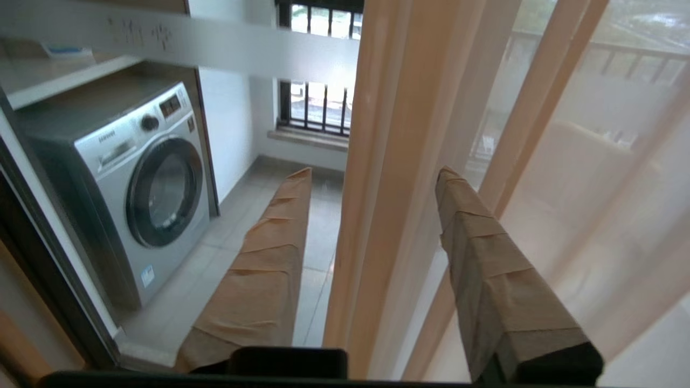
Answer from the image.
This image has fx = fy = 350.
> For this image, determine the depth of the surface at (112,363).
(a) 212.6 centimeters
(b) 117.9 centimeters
b
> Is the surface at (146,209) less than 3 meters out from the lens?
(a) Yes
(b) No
a
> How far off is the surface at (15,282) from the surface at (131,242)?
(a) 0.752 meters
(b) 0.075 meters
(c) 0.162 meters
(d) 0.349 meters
d
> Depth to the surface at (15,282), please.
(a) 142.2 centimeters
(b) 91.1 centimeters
b
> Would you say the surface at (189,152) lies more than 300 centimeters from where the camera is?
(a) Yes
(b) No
b
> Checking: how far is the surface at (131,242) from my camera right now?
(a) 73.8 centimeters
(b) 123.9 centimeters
b
